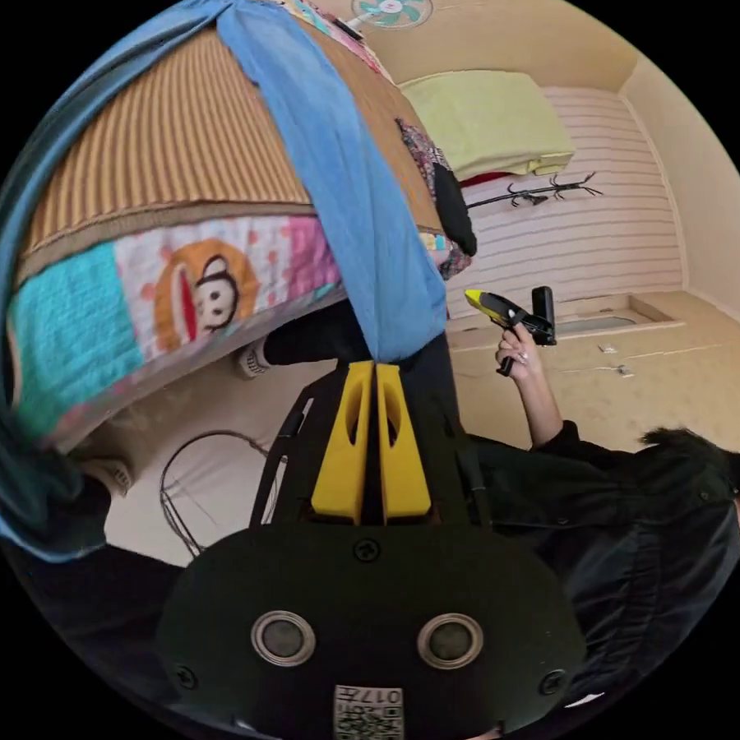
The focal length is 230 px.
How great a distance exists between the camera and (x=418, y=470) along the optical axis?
71mm

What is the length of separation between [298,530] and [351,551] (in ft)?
0.05

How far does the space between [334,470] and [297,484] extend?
0.042ft

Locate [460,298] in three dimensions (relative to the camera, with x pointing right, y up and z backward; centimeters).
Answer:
(90.3, 70.9, -215.3)

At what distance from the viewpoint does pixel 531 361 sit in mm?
354

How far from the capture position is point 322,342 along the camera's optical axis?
419 mm

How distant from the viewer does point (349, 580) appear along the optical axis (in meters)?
0.04

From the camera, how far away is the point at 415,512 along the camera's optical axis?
60 mm

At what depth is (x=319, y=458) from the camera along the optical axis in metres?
0.07

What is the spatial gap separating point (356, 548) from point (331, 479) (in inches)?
1.00

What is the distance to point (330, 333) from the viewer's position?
1.331 ft

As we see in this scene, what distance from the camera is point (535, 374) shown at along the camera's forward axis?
357mm

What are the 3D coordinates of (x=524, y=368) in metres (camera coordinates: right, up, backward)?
(0.276, 0.002, -0.363)

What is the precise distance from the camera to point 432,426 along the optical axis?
87mm

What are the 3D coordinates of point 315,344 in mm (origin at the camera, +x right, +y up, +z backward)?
(-103, 47, -429)
